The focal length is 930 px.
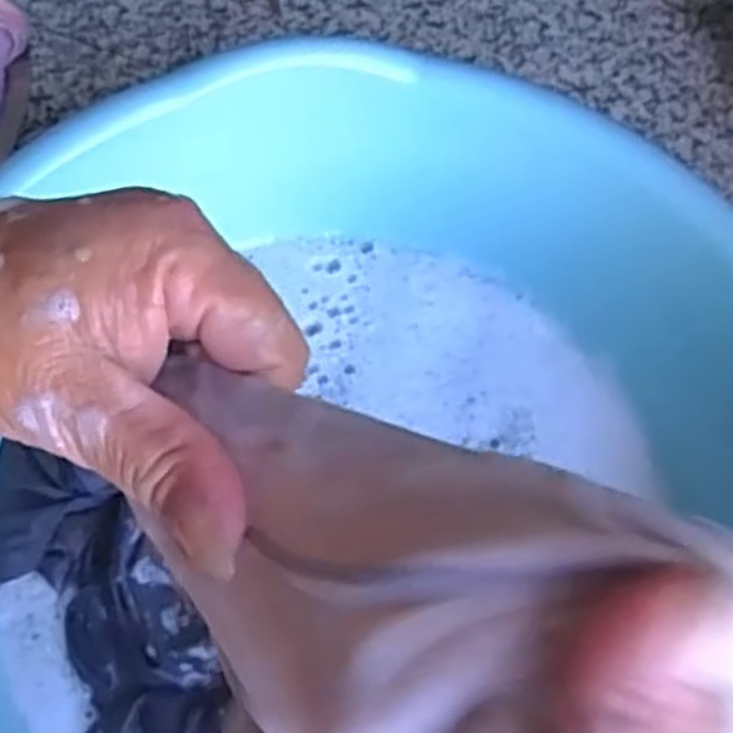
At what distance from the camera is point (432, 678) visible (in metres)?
0.17

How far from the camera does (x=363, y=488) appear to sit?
0.619ft

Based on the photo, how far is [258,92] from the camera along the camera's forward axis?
0.61 meters

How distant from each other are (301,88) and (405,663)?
0.51 metres

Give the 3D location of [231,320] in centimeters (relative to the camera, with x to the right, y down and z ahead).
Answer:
(-3.2, -1.1, 21.6)

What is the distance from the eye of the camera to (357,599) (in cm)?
17.6

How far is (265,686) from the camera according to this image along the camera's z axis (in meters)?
0.18

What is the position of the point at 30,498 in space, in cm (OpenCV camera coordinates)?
(-22.6, 8.8, 60.7)

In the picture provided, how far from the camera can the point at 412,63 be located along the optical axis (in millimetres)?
608

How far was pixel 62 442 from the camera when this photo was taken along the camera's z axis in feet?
0.69

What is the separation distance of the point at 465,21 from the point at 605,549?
80.4 centimetres

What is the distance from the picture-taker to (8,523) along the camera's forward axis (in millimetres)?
606

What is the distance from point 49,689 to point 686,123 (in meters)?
0.69

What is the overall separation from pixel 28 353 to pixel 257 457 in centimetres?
5.7

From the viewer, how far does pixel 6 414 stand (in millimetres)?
206

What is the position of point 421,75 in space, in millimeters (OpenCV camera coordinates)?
(34, -190, 611)
